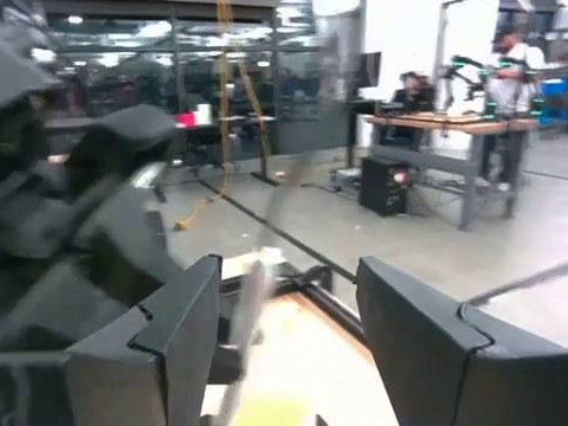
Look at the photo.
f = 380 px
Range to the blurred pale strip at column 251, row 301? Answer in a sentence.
Relative to the camera, the blurred pale strip at column 251, row 301 sits at a depth of 0.15 m.
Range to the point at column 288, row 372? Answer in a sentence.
Relative to the camera, the point at column 288, row 372 sits at a depth of 0.49 m.
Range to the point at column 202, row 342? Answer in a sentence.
Relative to the camera, the point at column 202, row 342 sits at a depth of 0.08 m.
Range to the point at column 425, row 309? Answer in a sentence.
Relative to the camera, the point at column 425, row 309 sits at a depth of 0.08 m.
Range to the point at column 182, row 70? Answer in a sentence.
Relative to the camera, the point at column 182, row 70 sits at a depth of 4.60 m.
